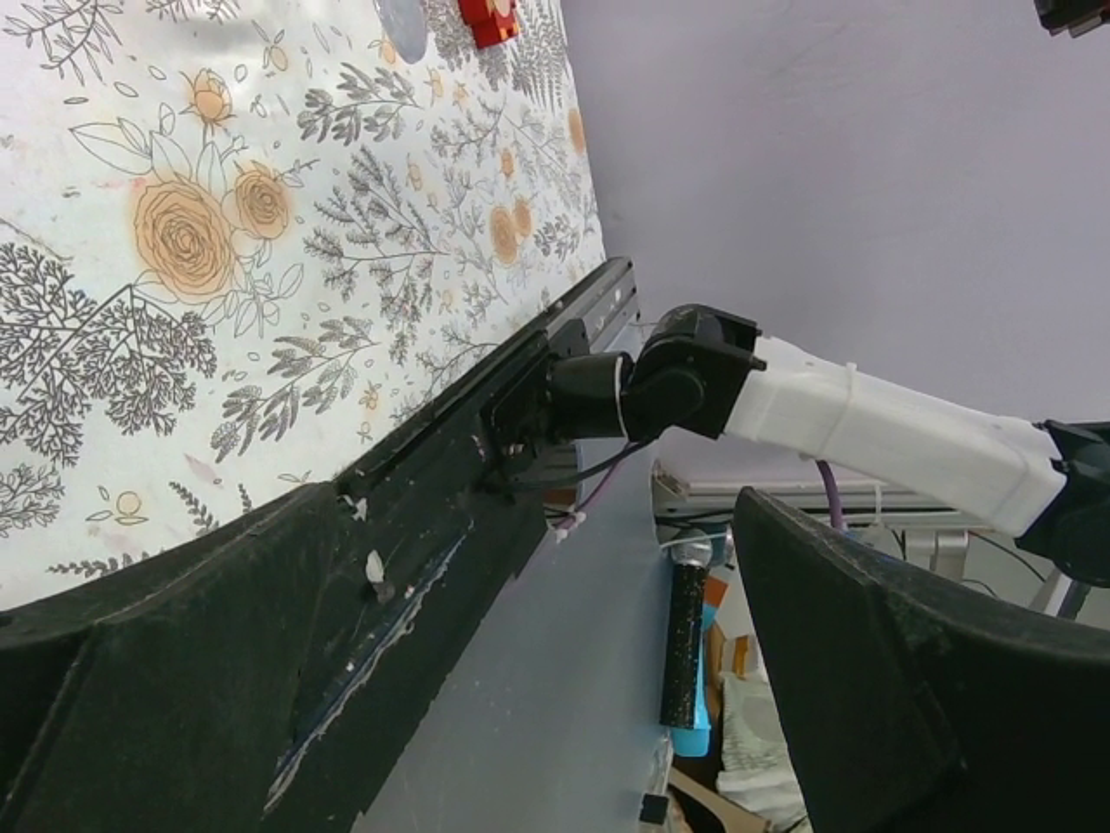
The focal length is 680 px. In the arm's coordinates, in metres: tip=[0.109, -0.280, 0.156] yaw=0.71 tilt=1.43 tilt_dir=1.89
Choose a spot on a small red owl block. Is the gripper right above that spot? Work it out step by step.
Small red owl block: pixel (491, 26)
Spot straight below the gripper: (101, 529)
Error right in the image ≈ 0.171 m
Error up in the image ≈ 0.338 m
Image right, in the arm's axes = (cos(yaw), sin(yaw)) = (cos(0.71), sin(0.71)) = (0.758, 0.652)
Image up, in the arm's axes = (-sin(yaw), cos(yaw)) = (-0.652, 0.758)
Move = error right · image right + error up · image up = 0.171 · (0.758, 0.652) + 0.338 · (-0.652, 0.758) = (-0.091, 0.368) m
Goal = tip + move = (0.109, -0.280) + (-0.091, 0.368) = (0.018, 0.088) m
Distance to move = √((-0.091)² + 0.368²) = 0.379 m
Lined up (within 0.02 m)? 0.379 ≥ 0.02, so no
